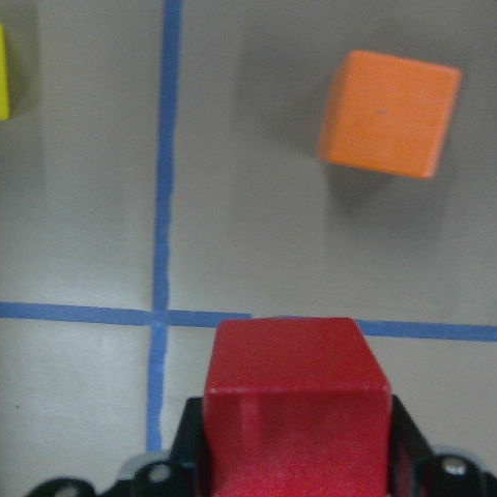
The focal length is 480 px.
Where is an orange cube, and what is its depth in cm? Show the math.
Pixel: (392, 115)
Opposite edges: (377, 171), (400, 57)
Apparent size = sqrt((400 - 377)^2 + (171 - 57)^2) = 116 px
Physical size: about 5.0 cm
Depth = focal length * physical size / apparent size = 480 * 5.0 / 116 = 20.7 cm
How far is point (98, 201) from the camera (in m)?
0.27
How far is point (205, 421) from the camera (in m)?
0.13
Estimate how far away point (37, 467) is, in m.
0.31
